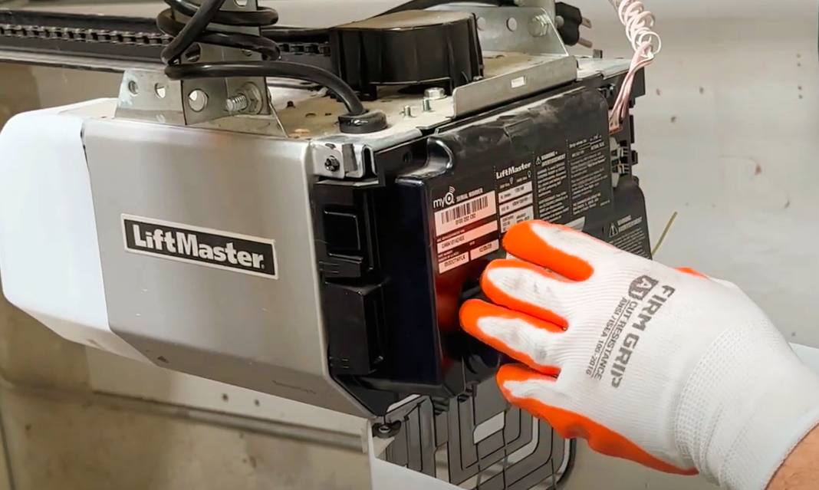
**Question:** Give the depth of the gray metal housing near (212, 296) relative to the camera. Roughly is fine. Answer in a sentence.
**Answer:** The gray metal housing near (212, 296) sits about 100 cm away.

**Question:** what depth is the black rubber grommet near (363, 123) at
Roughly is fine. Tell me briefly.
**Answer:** 94 cm.

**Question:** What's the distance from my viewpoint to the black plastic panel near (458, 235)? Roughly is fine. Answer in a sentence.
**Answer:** It's roughly 94 cm from the lens.

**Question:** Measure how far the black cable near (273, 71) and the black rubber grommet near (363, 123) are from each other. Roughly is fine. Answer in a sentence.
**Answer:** The distance is about 7 cm.

